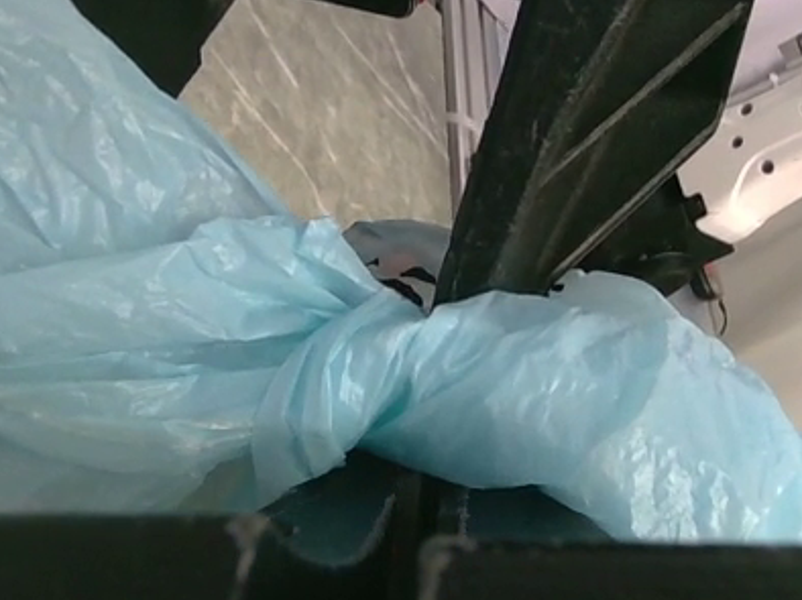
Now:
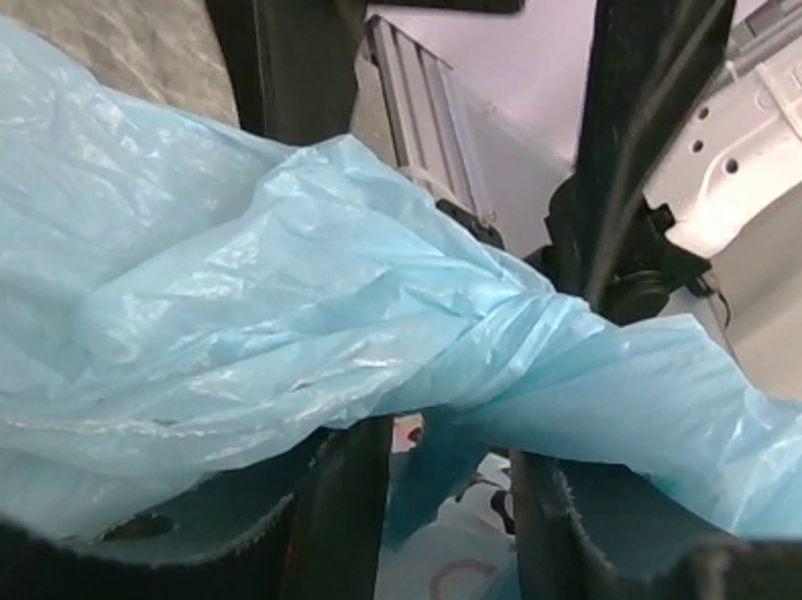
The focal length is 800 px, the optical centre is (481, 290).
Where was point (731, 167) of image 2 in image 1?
[767, 168]
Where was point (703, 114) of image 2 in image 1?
[745, 111]
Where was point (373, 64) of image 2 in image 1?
[437, 12]
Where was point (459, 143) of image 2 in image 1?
hidden
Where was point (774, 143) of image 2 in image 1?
out of view
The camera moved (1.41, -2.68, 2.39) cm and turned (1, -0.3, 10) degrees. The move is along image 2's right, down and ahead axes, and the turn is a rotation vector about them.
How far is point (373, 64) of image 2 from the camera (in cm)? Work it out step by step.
Match in image 1: (437, 12)
Lens distortion: small
Without the rotation = (437, 12) rotated by (-1, 0.3, -10) degrees = (395, 39)
Shift in y = 39 − 64 = -25 px
Pixels from centre = 39 − 290 = -251 px
Depth = (focal length × move down − pixels from centre × move ahead) / shift = (800 × (-2.68) − (-251) × 2.39) / (-25) = (-2144 − (-599.89)) / (-25) = -1544.11 / (-25) = 61.8 cm
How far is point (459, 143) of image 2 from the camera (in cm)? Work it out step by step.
Match in image 1: hidden, so can't triangulate
Depth ≈ 64.7 cm
